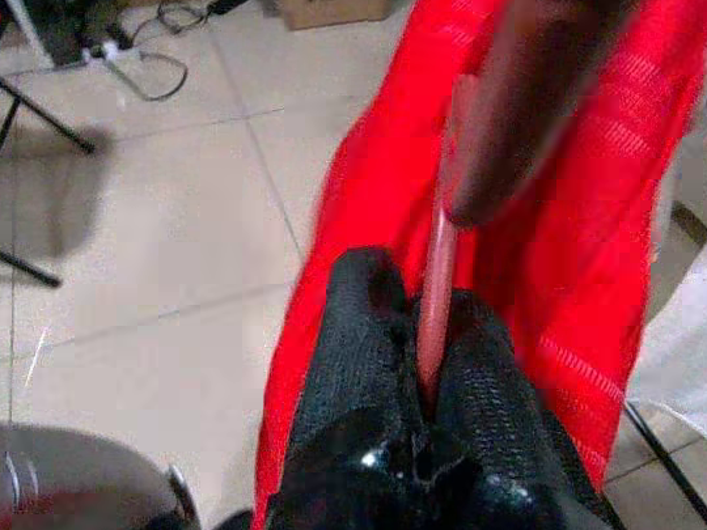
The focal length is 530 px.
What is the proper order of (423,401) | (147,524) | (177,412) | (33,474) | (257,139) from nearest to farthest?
(423,401) < (33,474) < (147,524) < (177,412) < (257,139)

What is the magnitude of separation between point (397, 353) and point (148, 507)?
1.495 feet

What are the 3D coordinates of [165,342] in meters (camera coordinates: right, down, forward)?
(-0.329, 0.136, 0.918)

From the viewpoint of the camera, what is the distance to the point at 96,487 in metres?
0.381

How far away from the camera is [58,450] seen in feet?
1.206

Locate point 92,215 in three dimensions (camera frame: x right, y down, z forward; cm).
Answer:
(-54.2, -10.2, 108.5)

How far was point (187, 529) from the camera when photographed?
489 millimetres

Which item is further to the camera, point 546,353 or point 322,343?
point 546,353

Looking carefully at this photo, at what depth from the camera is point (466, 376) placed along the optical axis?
6.4 centimetres

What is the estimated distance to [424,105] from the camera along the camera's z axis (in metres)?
0.122

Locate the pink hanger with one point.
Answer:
(440, 250)

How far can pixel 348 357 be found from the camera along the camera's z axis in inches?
2.49

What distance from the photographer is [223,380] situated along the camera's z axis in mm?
878

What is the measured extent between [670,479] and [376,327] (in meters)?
0.952

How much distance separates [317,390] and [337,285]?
0.85 inches

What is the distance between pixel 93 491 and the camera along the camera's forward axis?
37.7 centimetres

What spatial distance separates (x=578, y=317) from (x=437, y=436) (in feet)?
0.202

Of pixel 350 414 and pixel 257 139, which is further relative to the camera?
pixel 257 139
